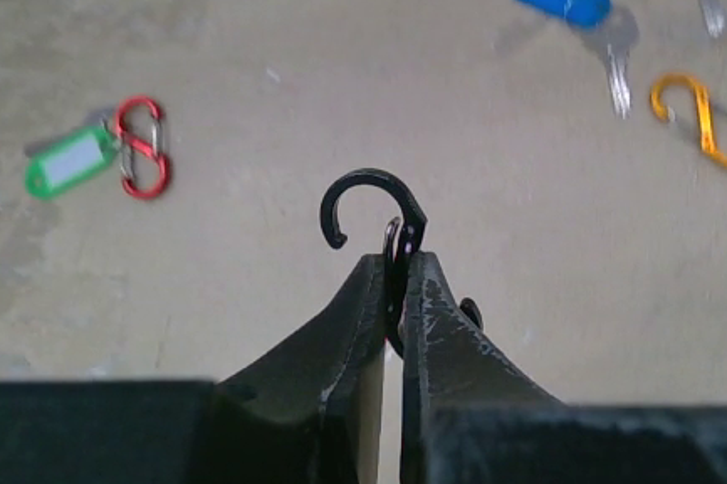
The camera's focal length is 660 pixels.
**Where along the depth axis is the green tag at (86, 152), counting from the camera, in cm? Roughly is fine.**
Maybe 31 centimeters.

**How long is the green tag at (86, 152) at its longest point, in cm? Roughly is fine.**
Maybe 5 centimeters.

